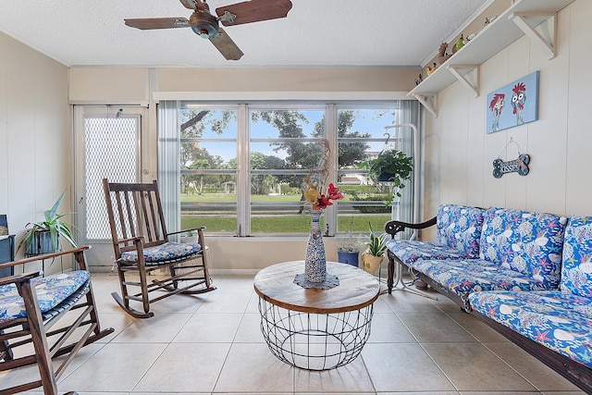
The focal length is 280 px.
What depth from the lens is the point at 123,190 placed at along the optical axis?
9.16 ft

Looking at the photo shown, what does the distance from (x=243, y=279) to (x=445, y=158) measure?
8.86 feet

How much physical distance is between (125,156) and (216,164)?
1.16 m

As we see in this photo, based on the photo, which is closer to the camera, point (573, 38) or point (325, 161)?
point (573, 38)

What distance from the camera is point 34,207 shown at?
3125 mm

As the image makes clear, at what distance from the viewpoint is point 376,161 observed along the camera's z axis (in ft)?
10.3

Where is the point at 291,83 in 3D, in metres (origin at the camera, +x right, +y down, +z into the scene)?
(-0.05, -1.43, 3.57)

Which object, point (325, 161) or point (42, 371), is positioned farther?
point (325, 161)

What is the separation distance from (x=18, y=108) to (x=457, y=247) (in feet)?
15.0

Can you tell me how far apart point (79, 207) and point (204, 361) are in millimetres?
2985

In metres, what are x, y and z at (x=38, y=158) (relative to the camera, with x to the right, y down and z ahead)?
(-2.87, -0.43, 3.16)

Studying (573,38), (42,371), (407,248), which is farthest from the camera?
(407,248)

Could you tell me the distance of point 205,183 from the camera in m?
3.72

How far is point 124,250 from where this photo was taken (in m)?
2.64

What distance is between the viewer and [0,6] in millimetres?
2406

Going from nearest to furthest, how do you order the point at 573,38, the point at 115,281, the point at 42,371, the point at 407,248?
the point at 42,371
the point at 573,38
the point at 407,248
the point at 115,281

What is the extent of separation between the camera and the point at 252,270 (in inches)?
143

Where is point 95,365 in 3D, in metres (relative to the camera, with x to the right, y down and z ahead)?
(-1.24, 1.05, 1.76)

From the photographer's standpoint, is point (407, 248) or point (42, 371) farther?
point (407, 248)

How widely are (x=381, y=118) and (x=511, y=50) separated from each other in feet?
5.44

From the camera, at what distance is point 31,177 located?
3.08 meters

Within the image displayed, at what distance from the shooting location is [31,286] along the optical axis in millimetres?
1367

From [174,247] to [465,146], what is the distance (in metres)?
3.01
